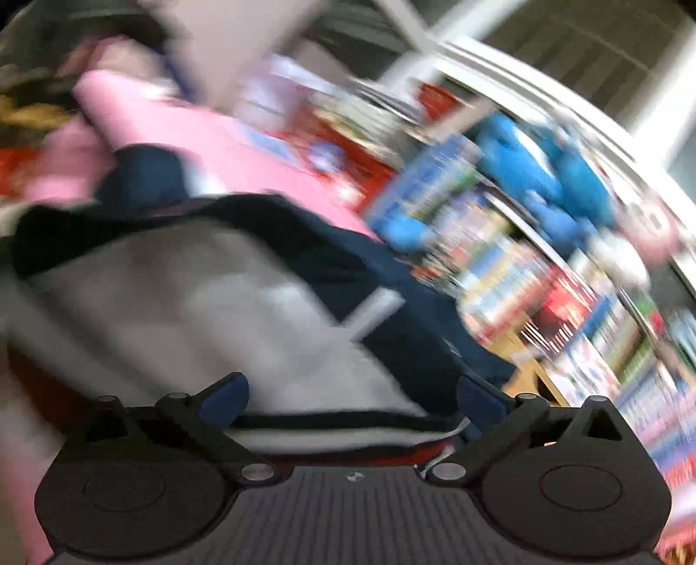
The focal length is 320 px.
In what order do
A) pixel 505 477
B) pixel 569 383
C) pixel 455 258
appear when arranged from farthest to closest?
pixel 455 258, pixel 569 383, pixel 505 477

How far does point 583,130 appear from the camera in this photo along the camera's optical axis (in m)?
0.488

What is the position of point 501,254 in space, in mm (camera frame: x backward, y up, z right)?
(-575, 89, 277)

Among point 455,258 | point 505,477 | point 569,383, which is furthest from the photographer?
point 455,258

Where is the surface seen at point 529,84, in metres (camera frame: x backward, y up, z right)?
(-0.630, 0.567, 0.458)

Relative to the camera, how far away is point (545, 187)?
51.5 centimetres

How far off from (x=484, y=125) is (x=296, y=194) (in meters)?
0.406

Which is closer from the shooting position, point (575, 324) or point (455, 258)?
point (575, 324)

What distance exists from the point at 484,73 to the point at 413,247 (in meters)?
0.626

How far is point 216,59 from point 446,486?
2.625 ft

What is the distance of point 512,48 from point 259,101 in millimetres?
786

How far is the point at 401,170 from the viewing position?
0.620 meters

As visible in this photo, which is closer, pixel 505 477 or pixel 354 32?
pixel 505 477

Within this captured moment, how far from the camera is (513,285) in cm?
55.2

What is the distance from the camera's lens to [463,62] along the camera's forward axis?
74.6cm

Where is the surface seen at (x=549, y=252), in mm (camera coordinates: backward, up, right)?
(-506, 86, 346)

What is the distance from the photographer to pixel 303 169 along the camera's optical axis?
0.727m

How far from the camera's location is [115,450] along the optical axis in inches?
2.04

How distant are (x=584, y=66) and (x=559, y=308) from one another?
0.810 m

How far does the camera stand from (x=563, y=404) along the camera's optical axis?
45.3 cm

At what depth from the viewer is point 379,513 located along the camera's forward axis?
46 millimetres

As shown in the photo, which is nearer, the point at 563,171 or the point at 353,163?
the point at 563,171

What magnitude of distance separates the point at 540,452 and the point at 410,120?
669 mm
